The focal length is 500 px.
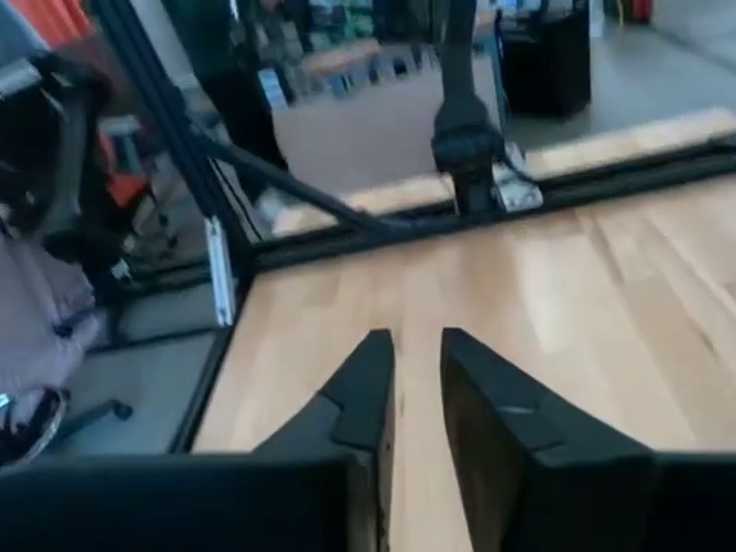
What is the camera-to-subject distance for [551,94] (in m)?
2.532

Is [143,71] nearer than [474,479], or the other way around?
[474,479]

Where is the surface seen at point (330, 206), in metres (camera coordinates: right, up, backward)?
(-0.052, 0.098, -0.699)

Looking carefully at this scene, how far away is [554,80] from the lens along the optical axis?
8.117 feet

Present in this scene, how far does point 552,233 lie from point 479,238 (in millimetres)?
95

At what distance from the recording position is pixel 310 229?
0.786 metres

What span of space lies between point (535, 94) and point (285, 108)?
139.0cm

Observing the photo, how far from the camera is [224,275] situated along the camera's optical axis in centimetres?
70.8

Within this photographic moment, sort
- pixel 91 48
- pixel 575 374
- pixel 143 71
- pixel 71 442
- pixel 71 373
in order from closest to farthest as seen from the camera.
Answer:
pixel 575 374
pixel 143 71
pixel 71 442
pixel 71 373
pixel 91 48

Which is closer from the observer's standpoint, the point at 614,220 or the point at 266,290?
the point at 614,220

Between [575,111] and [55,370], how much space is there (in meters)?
2.835

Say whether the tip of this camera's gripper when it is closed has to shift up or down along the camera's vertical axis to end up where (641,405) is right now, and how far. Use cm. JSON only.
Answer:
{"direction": "down", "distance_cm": 9.2}

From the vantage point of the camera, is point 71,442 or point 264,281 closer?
point 264,281

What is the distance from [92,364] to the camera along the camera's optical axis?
2.126 metres

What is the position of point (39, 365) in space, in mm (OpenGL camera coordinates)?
(-1454, -396, -2194)

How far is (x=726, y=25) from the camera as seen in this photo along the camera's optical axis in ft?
10.207

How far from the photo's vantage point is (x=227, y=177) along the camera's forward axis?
694 millimetres

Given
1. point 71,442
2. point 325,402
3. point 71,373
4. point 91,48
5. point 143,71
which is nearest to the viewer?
point 325,402

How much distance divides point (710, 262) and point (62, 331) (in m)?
2.616

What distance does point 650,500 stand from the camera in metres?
0.041

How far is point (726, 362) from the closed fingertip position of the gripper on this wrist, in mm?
443

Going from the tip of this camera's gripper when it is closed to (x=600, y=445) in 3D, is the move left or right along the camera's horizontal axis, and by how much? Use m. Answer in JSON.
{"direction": "right", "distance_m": 0.018}

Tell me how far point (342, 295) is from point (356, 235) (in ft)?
0.380

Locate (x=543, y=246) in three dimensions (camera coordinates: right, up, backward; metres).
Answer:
(0.221, 0.038, -0.628)

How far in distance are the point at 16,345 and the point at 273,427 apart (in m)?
2.132

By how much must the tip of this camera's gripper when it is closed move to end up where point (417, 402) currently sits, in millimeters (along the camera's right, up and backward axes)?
(38, -106, -382)

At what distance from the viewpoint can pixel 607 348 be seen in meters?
0.477
